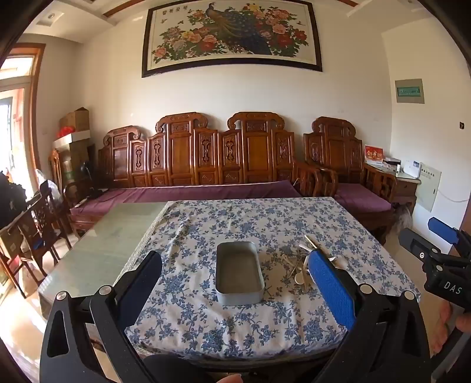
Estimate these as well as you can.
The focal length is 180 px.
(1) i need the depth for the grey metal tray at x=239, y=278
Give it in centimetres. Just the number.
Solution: 50.2
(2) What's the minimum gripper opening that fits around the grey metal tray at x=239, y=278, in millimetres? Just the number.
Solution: 136
